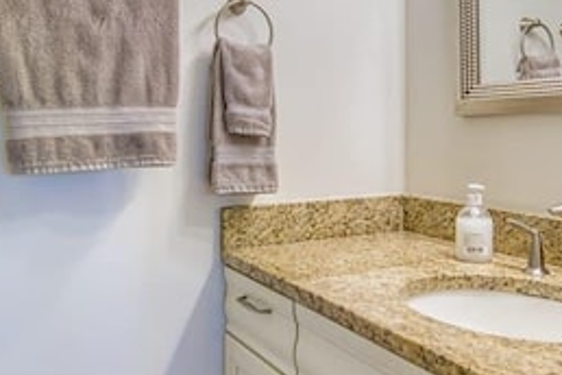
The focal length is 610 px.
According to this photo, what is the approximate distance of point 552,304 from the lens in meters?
1.14

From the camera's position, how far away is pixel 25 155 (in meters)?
1.23

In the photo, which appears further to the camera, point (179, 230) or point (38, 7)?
point (179, 230)

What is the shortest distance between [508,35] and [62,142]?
104cm

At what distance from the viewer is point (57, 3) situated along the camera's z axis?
1.26 meters

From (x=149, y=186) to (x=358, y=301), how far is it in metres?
0.63

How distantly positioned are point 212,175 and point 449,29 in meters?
0.75

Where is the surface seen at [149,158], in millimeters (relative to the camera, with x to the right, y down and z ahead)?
(-275, -66, 1334)

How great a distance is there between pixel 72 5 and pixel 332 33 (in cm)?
68

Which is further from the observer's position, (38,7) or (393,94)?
(393,94)

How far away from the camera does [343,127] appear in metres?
1.68

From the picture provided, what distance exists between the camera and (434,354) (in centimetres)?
82

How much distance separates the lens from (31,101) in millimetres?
1236

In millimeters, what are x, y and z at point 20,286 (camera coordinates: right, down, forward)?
(-546, 207, 1369)

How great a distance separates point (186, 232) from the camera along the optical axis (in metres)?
1.51

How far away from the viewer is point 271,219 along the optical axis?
1573mm

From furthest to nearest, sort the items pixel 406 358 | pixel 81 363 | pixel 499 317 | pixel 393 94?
pixel 393 94 → pixel 81 363 → pixel 499 317 → pixel 406 358

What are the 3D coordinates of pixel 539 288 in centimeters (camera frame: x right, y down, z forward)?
(50, 20, 116)

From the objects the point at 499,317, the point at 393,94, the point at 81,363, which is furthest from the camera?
the point at 393,94

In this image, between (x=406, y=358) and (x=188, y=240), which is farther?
(x=188, y=240)

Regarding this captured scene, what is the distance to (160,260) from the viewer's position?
4.87 ft

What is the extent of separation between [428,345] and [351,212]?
86 centimetres

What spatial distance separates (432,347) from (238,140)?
778 mm
